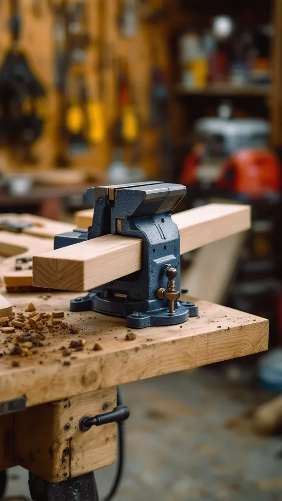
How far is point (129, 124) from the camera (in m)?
4.918
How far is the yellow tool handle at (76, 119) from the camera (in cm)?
459.0
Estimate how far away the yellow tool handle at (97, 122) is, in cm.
468.4
